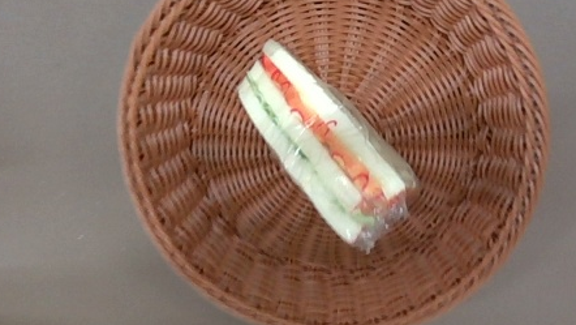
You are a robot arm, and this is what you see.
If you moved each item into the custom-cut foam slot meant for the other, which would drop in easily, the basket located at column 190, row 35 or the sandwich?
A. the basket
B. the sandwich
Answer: B.
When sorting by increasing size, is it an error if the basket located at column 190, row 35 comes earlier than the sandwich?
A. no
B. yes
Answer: B.
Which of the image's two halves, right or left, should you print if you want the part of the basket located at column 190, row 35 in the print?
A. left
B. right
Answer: A.
